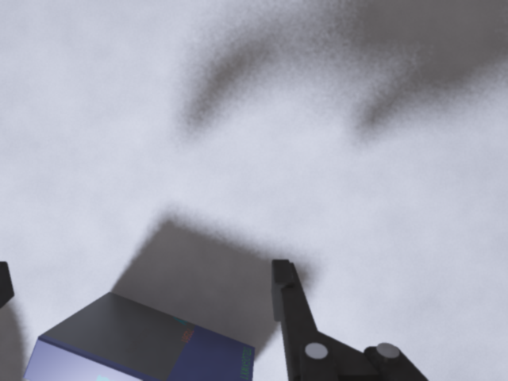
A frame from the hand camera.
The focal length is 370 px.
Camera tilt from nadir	2°
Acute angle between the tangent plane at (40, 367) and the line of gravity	90°
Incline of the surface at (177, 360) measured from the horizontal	90°
